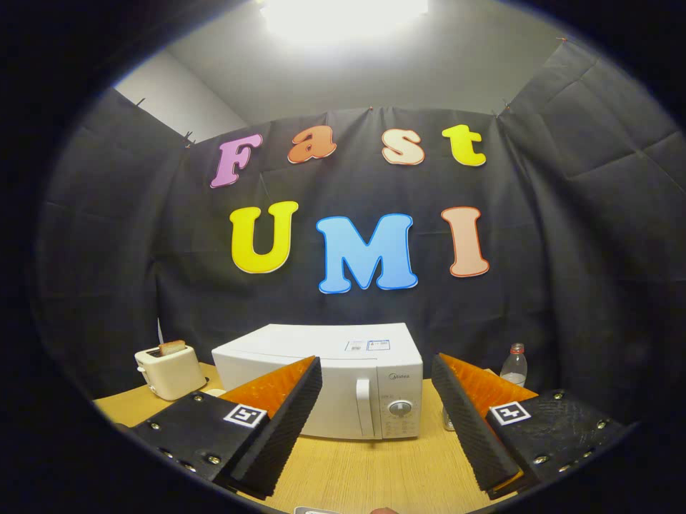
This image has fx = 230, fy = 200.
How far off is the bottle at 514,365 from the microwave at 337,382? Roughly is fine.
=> Best guess: 13 inches.
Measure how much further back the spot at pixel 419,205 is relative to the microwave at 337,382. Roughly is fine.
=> It's 19 inches deeper.
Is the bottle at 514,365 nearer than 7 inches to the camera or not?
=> No
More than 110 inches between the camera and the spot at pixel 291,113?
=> No
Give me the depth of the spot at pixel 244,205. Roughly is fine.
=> The camera is 36 inches from the spot at pixel 244,205.
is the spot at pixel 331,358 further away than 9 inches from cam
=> Yes
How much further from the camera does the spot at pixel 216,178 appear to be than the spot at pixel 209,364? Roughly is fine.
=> That's about 7 inches.
